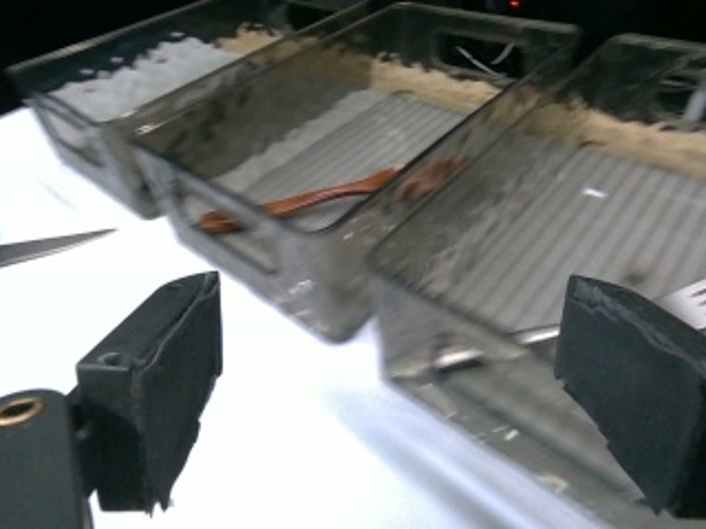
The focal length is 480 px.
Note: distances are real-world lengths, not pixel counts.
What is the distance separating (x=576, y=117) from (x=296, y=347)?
245mm

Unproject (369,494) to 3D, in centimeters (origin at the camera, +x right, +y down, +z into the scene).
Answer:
(0.7, 9.3, 19.2)

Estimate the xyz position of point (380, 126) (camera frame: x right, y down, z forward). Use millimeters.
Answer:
(23, -114, 398)

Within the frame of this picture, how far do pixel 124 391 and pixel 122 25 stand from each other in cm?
127.0

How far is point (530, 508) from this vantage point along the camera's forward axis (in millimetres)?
182

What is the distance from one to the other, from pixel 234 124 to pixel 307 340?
0.526ft

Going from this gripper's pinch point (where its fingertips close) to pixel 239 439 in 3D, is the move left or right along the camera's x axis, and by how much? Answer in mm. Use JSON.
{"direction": "left", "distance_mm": 57}

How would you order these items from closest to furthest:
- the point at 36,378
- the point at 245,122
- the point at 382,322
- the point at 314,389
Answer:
1. the point at 382,322
2. the point at 314,389
3. the point at 36,378
4. the point at 245,122

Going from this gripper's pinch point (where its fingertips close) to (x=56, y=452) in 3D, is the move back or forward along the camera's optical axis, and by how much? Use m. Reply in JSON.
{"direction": "back", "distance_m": 0.062}

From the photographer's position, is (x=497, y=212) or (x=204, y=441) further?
(x=497, y=212)

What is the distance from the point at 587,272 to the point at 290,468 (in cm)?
18.7

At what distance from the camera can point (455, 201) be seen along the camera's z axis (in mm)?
222

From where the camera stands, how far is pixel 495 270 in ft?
0.891

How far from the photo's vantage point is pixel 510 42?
0.354m

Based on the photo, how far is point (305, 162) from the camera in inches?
14.54

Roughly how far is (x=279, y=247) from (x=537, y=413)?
12.3cm

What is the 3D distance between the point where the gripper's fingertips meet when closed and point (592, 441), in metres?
0.093

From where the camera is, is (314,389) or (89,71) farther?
(89,71)

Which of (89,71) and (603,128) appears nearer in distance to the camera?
(603,128)

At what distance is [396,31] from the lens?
40.4cm

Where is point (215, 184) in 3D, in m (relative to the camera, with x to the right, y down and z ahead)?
(-0.065, -0.038, 0.225)

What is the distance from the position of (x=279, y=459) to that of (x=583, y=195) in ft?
0.807

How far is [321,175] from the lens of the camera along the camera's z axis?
356 mm

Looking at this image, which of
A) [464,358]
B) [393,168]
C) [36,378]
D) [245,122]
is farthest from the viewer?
[393,168]

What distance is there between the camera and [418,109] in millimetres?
413

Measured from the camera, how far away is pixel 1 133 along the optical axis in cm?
45.9

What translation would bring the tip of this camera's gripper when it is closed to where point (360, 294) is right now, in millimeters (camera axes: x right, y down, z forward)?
(-2, 8, 125)
